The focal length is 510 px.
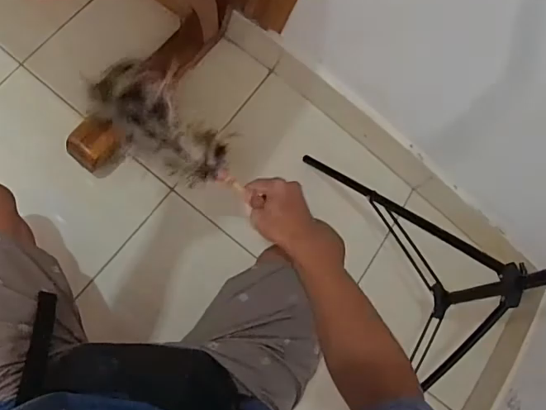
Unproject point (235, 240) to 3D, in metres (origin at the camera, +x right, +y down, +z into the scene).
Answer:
(-0.070, 0.067, 0.961)

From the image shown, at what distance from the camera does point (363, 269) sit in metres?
1.036

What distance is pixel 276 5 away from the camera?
2.914 ft

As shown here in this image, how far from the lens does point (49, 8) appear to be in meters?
0.910

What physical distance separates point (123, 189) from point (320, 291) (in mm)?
484

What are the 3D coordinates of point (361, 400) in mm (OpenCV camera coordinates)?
(101, 205, 503)

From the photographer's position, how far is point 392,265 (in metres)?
1.039

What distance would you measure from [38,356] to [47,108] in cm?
54.2

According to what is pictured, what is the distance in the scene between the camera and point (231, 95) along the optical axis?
101.4 centimetres

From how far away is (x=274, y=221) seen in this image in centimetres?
63.5

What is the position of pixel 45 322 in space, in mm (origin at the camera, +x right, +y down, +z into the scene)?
(-267, 151, 563)

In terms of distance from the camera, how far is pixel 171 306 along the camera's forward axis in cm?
88.9

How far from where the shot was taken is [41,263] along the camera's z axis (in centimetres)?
63.4

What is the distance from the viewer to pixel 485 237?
1065 millimetres
